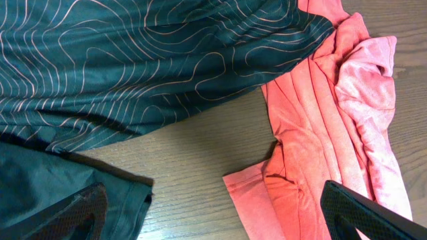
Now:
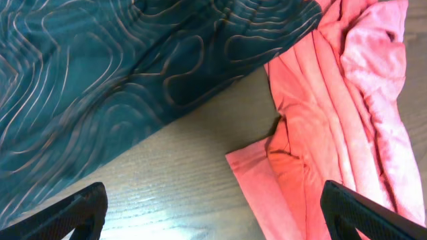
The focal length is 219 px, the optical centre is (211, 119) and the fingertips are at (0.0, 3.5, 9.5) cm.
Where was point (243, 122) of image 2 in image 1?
[241, 145]
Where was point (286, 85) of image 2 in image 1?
[283, 110]
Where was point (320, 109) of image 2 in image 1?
[315, 136]
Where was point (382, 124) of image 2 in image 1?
[374, 152]
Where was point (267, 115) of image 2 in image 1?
[264, 139]
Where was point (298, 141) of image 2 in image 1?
[293, 166]
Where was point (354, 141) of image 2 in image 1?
[347, 168]
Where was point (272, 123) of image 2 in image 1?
[269, 147]
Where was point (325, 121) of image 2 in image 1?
[320, 147]
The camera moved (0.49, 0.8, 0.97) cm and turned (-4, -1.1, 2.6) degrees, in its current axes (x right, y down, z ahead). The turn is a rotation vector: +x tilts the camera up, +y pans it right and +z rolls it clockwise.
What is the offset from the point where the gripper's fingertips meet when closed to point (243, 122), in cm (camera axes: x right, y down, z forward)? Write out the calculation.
Same point in image 1: (241, 145)
Lens distortion: small
Corrected for the turn = (241, 145) rotated by (4, 1.1, -2.6) degrees = (246, 128)
Disparity in y = 128 − 122 = 6 px, too small to triangulate
Estimated depth ≈ 26.6 cm
Right of the camera = (x − centre x) × depth ÷ focal length = (243 − 211) × 26.6 ÷ 219 = 3.9 cm
Down from the camera = (y − centre y) × depth ÷ focal length = (122 − 119) × 26.6 ÷ 219 = 0.4 cm
From the fingertips = (right, down, depth) − fingertips = (3.9, 0.4, 26.6) − (0.0, 3.5, 9.5) = (3.9, -3.1, 17.1) cm
Between the fingers? no
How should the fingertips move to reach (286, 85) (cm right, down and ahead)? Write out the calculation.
Same point in image 1: (283, 110)
Lens distortion: small
Corrected for the turn = (283, 110) rotated by (4, 1.1, -2.6) degrees = (287, 91)
Disparity in y = 91 − 85 = 6 px, too small to triangulate
Estimated depth ≈ 27.4 cm
Right of the camera = (x − centre x) × depth ÷ focal length = (286 − 211) × 27.4 ÷ 219 = 9.4 cm
Down from the camera = (y − centre y) × depth ÷ focal length = (85 − 119) × 27.4 ÷ 219 = -4.3 cm
From the fingertips = (right, down, depth) − fingertips = (9.4, -4.3, 27.4) − (0.0, 3.5, 9.5) = (9.4, -7.8, 17.9) cm
Between the fingers? no
